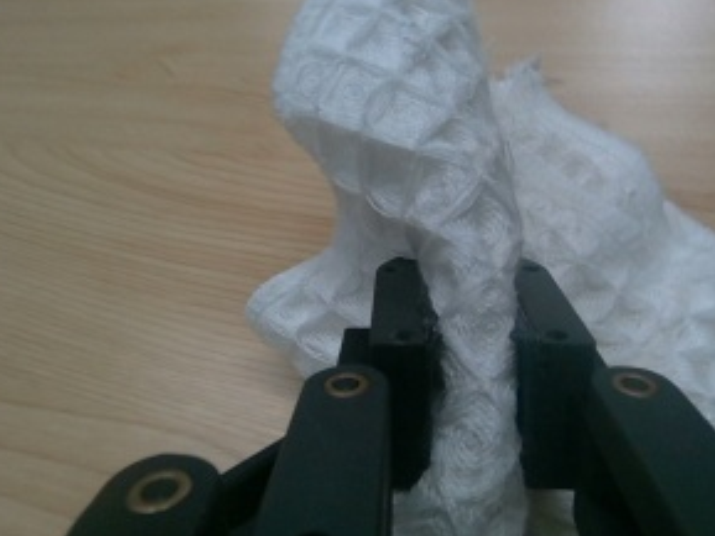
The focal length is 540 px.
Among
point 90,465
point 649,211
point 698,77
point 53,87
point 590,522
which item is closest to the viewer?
point 590,522

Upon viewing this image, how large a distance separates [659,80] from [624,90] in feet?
0.040

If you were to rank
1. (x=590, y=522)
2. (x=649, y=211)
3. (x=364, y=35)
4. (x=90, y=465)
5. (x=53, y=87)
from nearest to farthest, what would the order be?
(x=590, y=522), (x=364, y=35), (x=649, y=211), (x=90, y=465), (x=53, y=87)

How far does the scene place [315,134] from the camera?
91 mm

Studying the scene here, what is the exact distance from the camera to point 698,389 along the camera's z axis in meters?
0.086

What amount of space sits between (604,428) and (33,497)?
135mm

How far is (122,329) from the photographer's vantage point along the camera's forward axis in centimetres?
16.1

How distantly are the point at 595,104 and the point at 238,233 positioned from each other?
0.401 feet

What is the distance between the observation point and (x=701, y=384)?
0.283ft

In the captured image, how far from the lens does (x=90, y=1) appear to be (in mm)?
304

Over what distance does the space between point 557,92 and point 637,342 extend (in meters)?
0.110

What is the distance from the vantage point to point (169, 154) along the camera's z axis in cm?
20.5

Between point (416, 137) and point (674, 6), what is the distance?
170 millimetres

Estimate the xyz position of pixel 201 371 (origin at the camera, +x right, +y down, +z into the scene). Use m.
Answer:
(-0.040, 0.027, 0.146)

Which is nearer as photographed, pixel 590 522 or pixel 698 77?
pixel 590 522

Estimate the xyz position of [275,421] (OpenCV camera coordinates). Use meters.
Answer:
(-0.019, 0.037, 0.132)

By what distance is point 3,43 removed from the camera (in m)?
0.294

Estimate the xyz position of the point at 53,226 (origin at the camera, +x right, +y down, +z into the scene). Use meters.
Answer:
(-0.104, -0.015, 0.196)

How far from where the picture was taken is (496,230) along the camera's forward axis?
0.086 metres

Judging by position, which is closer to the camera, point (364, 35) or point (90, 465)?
point (364, 35)

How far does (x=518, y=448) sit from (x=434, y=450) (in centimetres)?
1.2

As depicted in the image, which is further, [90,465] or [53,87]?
[53,87]

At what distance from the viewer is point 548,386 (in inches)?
2.82
